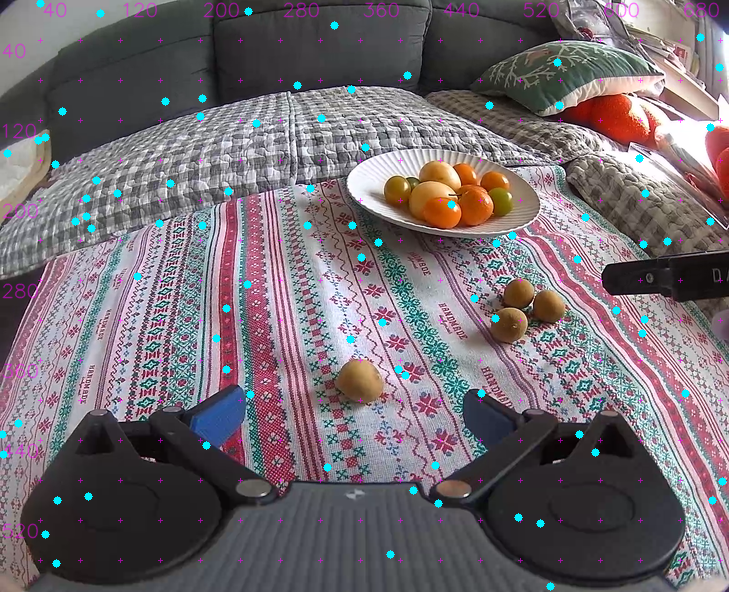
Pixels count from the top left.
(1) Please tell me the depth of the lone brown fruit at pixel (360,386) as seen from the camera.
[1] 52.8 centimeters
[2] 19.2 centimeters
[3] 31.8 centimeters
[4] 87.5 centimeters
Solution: [2] 19.2 centimeters
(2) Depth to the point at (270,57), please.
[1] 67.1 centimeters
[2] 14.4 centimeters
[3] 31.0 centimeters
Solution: [1] 67.1 centimeters
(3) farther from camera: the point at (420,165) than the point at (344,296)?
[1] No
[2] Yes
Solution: [2] Yes
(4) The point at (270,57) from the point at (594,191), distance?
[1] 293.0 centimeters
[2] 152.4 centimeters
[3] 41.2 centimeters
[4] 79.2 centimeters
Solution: [4] 79.2 centimeters
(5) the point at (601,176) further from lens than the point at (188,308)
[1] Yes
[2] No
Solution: [1] Yes
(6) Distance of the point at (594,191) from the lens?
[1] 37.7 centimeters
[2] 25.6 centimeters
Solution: [1] 37.7 centimeters
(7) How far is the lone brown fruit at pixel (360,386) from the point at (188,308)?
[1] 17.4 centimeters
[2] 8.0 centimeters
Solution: [1] 17.4 centimeters
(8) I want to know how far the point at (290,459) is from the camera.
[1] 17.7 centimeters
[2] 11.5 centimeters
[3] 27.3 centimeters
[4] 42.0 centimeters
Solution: [1] 17.7 centimeters
